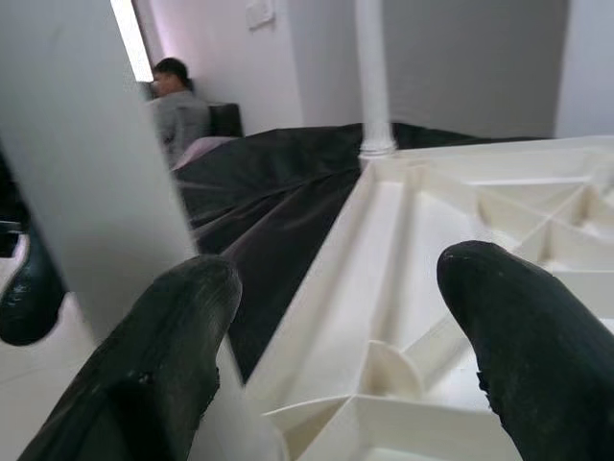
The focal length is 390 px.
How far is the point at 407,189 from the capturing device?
18.09 inches

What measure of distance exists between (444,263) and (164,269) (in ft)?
0.229

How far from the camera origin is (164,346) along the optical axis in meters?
0.062

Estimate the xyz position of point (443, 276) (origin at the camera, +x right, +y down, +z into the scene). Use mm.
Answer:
(36, 13, 98)

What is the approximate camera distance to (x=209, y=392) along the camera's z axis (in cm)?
8.2

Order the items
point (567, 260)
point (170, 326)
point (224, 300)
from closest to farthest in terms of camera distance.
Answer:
point (170, 326) → point (224, 300) → point (567, 260)

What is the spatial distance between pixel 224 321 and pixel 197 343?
18 millimetres

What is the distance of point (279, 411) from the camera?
0.483 feet

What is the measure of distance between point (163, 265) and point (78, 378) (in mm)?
36

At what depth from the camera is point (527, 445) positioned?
0.069 metres

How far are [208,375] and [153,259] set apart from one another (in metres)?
0.030

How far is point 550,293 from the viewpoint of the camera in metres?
0.068

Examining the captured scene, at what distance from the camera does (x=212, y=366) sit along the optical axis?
83mm

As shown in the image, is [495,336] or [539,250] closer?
[495,336]

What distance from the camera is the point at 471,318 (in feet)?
0.283

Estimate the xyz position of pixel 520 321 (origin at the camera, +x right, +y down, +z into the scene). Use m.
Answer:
(0.039, 0.018, 0.069)

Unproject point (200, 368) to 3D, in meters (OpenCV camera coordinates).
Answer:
(-0.020, 0.028, 0.075)

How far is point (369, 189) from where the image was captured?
0.459 metres

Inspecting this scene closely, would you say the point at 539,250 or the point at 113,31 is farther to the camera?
the point at 539,250

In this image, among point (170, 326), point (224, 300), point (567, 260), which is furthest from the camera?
point (567, 260)

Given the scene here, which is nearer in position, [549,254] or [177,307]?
[177,307]
